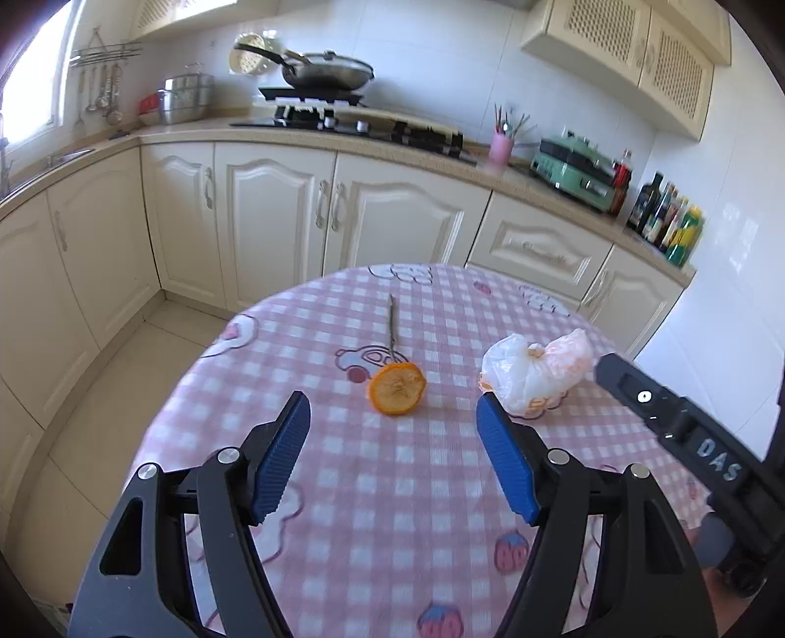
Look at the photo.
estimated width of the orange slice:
0.042 metres.
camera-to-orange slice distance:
0.208 metres.
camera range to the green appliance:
0.722 metres.
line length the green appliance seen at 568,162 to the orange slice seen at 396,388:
0.910 metres.
